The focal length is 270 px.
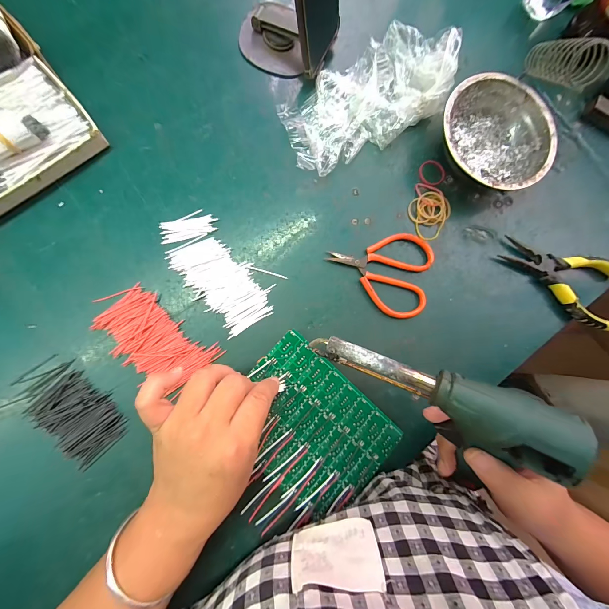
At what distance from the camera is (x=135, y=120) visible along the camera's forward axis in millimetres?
270

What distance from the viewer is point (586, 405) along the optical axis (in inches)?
30.49

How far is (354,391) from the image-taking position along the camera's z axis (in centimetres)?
26.5

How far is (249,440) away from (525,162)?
15.81 inches

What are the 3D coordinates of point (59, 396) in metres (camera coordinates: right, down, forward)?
(-0.218, 0.082, 0.239)

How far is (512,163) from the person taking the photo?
311 mm

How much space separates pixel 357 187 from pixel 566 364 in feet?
2.949

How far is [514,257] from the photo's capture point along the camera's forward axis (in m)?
0.305

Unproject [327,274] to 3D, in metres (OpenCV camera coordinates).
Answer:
(0.024, -0.032, 0.285)

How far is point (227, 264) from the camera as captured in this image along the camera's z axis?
0.269m

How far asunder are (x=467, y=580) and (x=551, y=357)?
0.918 meters

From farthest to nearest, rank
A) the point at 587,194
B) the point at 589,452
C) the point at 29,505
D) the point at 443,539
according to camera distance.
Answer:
the point at 587,194
the point at 29,505
the point at 443,539
the point at 589,452

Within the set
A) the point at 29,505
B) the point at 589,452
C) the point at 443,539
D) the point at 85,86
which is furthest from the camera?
the point at 85,86

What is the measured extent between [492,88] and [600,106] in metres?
0.160

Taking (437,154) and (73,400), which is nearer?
(73,400)

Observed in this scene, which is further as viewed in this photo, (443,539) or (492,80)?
(492,80)

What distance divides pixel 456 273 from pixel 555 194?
0.531 ft

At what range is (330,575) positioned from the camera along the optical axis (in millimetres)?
169

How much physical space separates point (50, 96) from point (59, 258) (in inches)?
5.73

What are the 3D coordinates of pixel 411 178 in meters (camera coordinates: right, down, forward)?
(0.123, -0.146, 0.310)

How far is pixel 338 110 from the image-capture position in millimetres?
291

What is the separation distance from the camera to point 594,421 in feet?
2.568

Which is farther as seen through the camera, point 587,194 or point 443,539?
point 587,194
